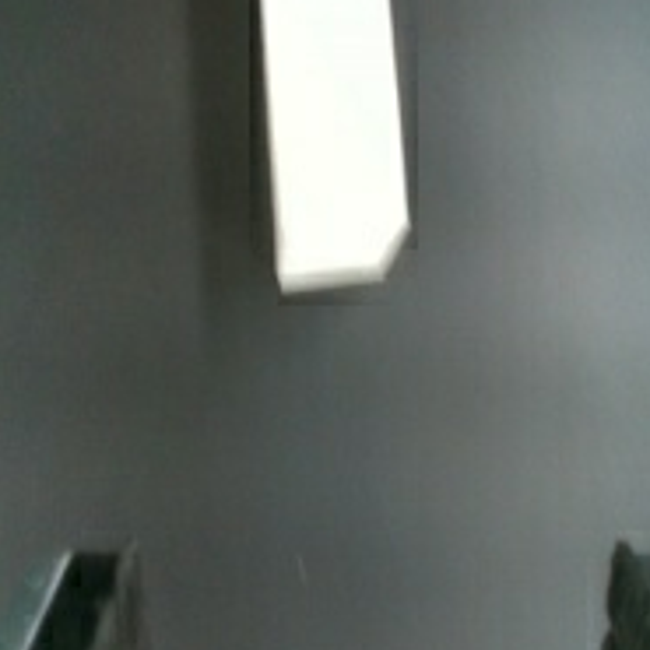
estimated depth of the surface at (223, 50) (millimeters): 167
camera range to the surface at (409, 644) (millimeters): 154
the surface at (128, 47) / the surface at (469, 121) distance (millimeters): 104
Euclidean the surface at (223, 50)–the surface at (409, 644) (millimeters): 111
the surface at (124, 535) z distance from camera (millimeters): 149
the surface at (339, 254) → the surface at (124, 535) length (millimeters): 71
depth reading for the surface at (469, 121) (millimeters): 174
